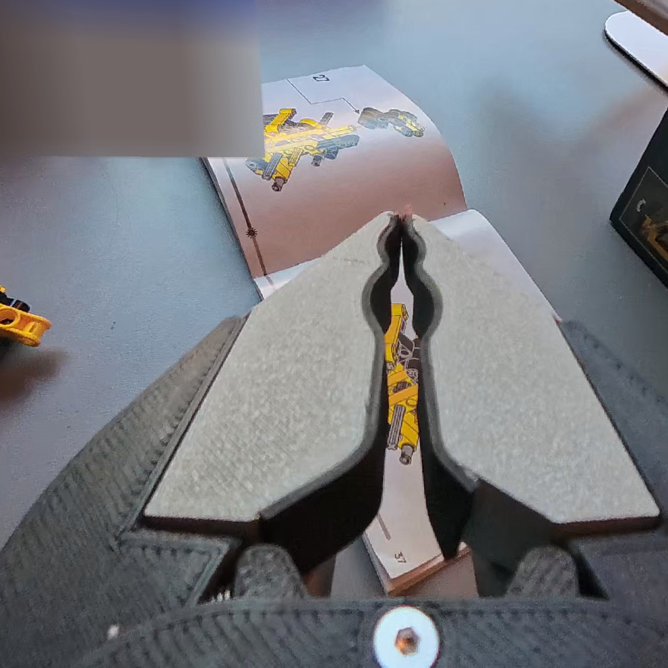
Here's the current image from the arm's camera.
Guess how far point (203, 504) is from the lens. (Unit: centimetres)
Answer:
7.1 cm
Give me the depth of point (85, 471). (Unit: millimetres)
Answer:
77 mm
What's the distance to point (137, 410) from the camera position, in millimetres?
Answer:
84 mm
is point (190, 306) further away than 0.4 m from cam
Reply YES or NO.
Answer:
NO
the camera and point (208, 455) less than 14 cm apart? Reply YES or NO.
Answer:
YES
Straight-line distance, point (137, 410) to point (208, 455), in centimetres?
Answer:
1.5 cm
